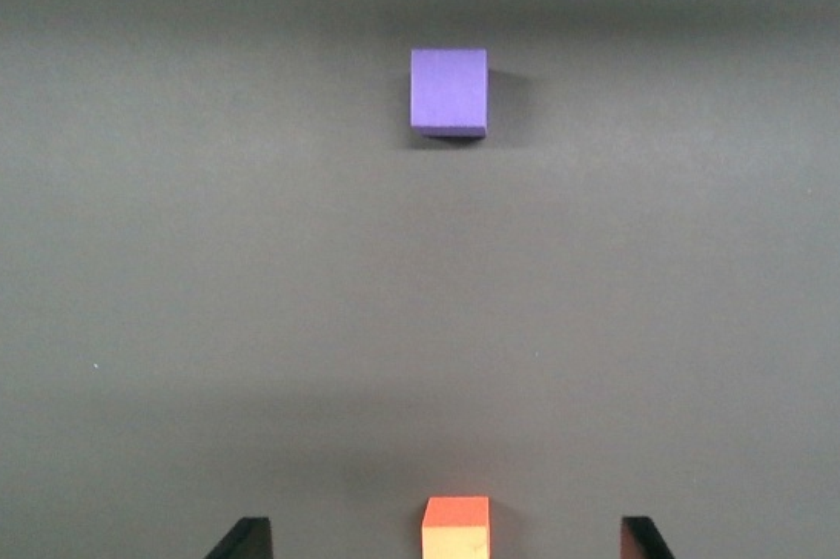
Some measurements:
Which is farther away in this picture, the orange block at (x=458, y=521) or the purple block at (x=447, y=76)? The more distant is the orange block.
